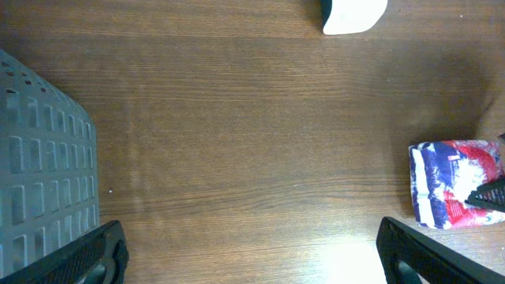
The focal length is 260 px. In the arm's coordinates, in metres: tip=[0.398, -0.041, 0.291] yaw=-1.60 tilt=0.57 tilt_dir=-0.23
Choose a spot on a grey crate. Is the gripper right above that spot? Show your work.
Grey crate: at (50, 213)
Going straight down, the gripper lands at: (227, 184)
Gap right in the picture ≈ -0.164 m
Gap up in the picture ≈ -0.018 m
Picture right, in the arm's axes = (cos(yaw), sin(yaw)) = (cos(-1.60), sin(-1.60)) = (-0.029, -1.000)
Picture up, in the arm's axes = (-sin(yaw), cos(yaw)) = (1.000, -0.029)
Move = gap right · picture right + gap up · picture up = -0.164 · (-0.029, -1.000) + (-0.018) · (1.000, -0.029) = (-0.013, 0.165) m
Goal = tip + move = (0.398, -0.041) + (-0.013, 0.165) = (0.385, 0.124) m
Length of the move = √((-0.013)² + 0.165²) = 0.166 m
Lined up (within 0.02 m)? 0.166 ≥ 0.02, so no
